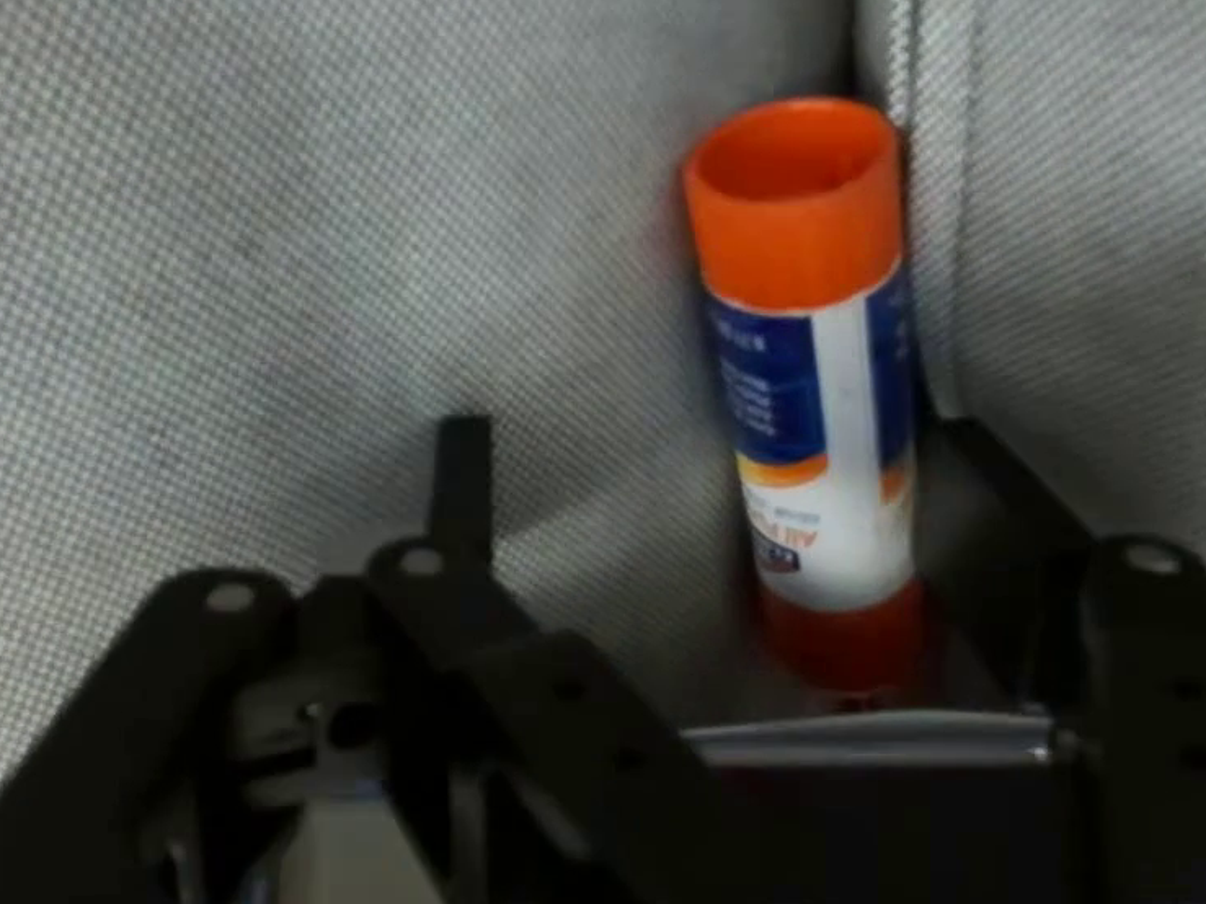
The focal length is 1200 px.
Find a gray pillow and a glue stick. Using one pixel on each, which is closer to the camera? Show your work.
Gray pillow: at (15, 250), depth ≈ 11.7 cm
Glue stick: at (811, 384), depth ≈ 16.4 cm
Depths: 11.7 < 16.4
Closer to the camera: gray pillow
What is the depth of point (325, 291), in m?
0.135
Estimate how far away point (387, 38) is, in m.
0.127
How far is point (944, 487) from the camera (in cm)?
15.8
